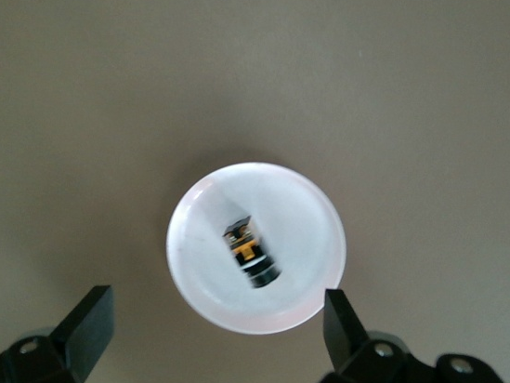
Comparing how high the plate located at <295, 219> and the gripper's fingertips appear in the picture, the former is higher.
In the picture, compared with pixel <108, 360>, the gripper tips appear higher.
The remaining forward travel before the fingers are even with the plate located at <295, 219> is 21.2cm.
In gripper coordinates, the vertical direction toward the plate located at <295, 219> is down.
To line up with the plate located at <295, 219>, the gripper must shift right.
